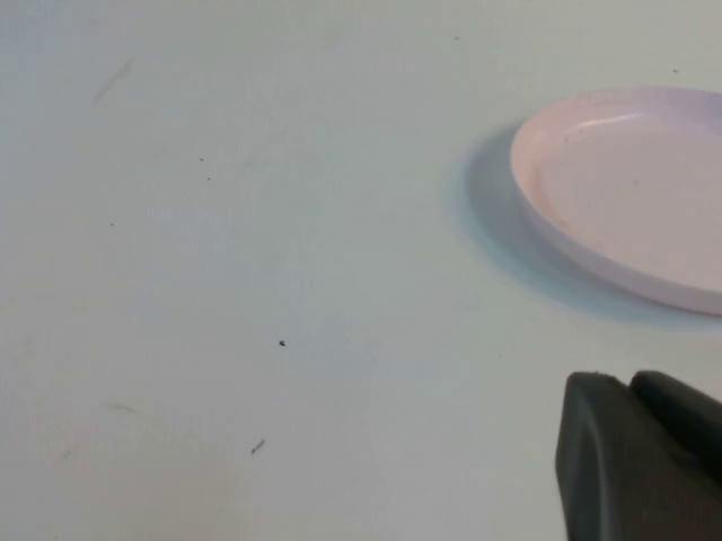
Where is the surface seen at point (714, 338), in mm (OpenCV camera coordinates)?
(152, 25, 291)

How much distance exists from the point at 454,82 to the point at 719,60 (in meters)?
0.19

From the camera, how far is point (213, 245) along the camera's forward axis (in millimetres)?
354

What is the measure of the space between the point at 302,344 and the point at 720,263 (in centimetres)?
20.0

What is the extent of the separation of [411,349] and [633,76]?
0.982 feet

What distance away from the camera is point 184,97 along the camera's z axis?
0.48m

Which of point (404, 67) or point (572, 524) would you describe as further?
point (404, 67)

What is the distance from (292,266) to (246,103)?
7.10 inches

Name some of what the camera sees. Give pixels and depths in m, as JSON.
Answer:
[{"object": "pink plate", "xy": [632, 197], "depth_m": 0.368}]

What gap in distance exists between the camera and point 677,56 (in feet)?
1.62

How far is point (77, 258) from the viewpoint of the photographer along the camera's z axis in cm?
35.0

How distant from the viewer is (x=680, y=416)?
9.3cm

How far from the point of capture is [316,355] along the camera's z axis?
29.4cm

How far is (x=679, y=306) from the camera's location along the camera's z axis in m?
0.30

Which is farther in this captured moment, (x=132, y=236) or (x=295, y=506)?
(x=132, y=236)

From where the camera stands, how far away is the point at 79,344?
0.30 meters

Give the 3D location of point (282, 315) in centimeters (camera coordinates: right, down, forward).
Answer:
(-3.4, 1.6, 31.3)

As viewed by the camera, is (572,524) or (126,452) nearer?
(572,524)
